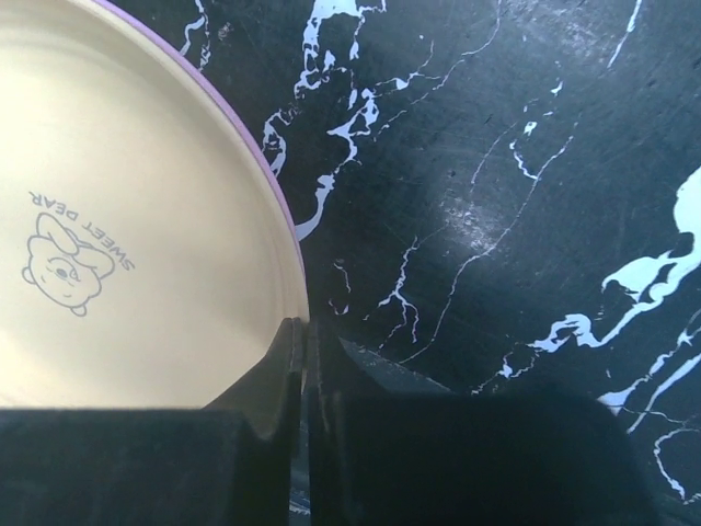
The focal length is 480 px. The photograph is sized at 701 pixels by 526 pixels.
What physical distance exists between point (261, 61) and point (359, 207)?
6.0 centimetres

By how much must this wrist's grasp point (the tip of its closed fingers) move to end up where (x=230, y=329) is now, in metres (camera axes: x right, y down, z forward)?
(-0.025, 0.005, 0.023)

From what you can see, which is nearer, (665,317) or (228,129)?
(228,129)

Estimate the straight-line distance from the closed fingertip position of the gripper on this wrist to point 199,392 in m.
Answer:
0.065

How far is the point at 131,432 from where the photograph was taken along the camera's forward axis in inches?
1.23

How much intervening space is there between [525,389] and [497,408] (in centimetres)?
18.5

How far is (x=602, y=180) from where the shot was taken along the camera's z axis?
16.6 centimetres

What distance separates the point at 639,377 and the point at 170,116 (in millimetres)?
200

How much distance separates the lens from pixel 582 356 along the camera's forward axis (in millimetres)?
195

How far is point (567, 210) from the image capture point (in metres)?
0.171

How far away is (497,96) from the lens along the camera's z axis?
0.156 metres

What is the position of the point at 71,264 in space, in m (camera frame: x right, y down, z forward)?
(-0.106, 0.001, 0.171)

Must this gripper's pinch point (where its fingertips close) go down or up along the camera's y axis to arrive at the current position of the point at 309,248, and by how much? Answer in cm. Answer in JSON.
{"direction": "up", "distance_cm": 2.5}

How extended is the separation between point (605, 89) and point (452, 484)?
15.9 centimetres

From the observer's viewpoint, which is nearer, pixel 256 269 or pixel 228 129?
pixel 228 129

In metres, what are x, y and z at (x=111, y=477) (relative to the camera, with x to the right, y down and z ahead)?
(-0.015, 0.014, 0.029)

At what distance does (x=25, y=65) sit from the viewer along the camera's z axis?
0.138 metres

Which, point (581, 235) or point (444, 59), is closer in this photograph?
point (444, 59)

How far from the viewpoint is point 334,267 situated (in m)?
0.184

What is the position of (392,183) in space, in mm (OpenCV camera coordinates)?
(14, -28, 169)

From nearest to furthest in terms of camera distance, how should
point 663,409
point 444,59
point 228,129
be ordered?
point 228,129
point 444,59
point 663,409

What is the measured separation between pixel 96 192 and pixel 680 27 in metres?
0.189

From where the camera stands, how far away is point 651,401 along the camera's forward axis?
7.96 inches

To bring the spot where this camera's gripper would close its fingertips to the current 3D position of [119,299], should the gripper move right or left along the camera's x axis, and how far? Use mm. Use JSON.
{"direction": "left", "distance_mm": 69}

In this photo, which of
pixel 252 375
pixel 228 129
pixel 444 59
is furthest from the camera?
pixel 444 59

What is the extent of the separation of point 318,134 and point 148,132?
5.5cm

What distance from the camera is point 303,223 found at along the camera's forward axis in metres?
0.177
